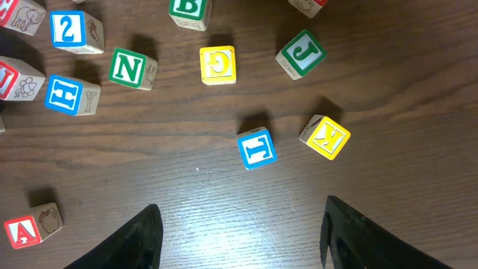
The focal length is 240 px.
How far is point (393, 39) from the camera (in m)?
0.236
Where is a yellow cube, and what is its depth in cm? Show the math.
Position in the image: (218, 56)
Opposite edges: (217, 47), (219, 83)
Size in the image = sqrt((219 - 217)^2 + (83 - 47)^2) = 36 px
Physical size ≈ 3.1 cm
Depth = focal length * physical size / size in the image = 240 * 3.1 / 36 = 20.7 cm
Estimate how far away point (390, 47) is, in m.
0.237
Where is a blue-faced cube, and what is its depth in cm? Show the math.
Position in the image: (255, 140)
Opposite edges: (250, 131), (262, 166)
Size in the image = sqrt((262 - 250)^2 + (166 - 131)^2) = 37 px
Physical size ≈ 3.3 cm
Depth = focal length * physical size / size in the image = 240 * 3.3 / 37 = 21.4 cm
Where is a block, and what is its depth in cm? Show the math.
Position in the image: (302, 53)
Opposite edges: (284, 70), (317, 41)
Size in the image = sqrt((317 - 284)^2 + (70 - 41)^2) = 44 px
Physical size ≈ 3.7 cm
Depth = focal length * physical size / size in the image = 240 * 3.7 / 44 = 20.2 cm
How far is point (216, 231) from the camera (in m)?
0.261
